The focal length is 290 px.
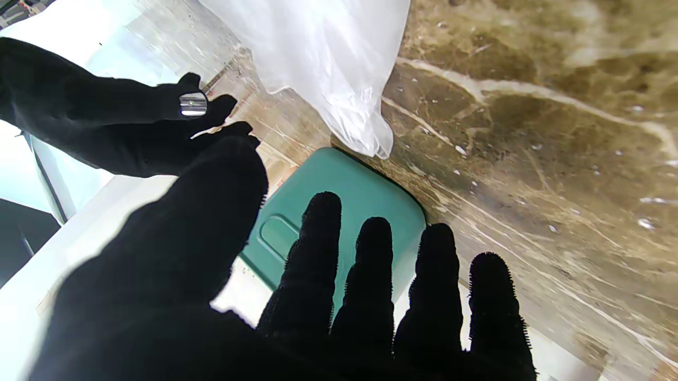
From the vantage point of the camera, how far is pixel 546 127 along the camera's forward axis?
0.353 feet

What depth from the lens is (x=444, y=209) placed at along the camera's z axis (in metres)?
0.255

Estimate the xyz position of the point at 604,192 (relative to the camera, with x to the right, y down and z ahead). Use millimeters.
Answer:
(104, -1, 114)

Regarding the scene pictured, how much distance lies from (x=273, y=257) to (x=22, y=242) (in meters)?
3.680

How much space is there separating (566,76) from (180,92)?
8.02 inches

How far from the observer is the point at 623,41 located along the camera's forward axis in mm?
70

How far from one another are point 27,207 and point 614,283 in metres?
4.056

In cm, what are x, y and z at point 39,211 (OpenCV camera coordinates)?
(-292.7, 16.2, 273.9)

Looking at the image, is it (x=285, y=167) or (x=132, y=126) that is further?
(x=285, y=167)

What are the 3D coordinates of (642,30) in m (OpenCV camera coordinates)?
(0.070, -0.038, 0.066)

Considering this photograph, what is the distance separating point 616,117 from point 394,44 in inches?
3.29

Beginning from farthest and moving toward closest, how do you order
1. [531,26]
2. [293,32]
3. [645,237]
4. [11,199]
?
[11,199], [293,32], [645,237], [531,26]

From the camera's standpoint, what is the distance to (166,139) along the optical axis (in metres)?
0.223

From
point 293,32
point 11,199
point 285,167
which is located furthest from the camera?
point 11,199

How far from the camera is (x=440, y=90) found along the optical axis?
13.1 centimetres

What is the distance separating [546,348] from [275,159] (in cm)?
70.6

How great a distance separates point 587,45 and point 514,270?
0.237 meters

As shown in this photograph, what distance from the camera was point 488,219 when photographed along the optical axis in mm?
209

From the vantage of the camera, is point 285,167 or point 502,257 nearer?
point 502,257

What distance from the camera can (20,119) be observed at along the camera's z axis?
0.169m

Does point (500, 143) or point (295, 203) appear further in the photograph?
point (295, 203)

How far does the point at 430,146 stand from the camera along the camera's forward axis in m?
0.179

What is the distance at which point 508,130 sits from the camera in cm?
12.3
